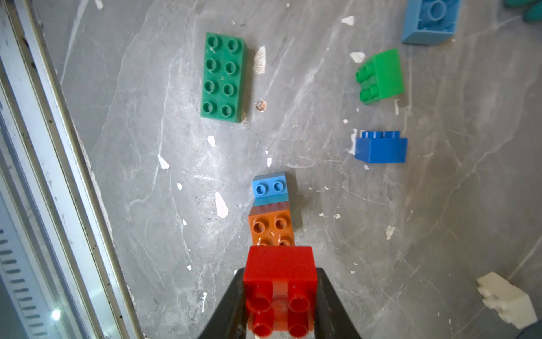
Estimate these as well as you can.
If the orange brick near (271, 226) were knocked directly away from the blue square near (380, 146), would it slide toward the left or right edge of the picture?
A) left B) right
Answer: A) left
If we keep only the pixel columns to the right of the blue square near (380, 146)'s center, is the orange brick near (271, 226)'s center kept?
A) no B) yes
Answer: A) no
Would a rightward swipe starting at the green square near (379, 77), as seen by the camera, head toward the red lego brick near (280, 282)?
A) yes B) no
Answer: B) no
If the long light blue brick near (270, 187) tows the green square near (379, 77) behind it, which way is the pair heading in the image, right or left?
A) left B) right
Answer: A) left
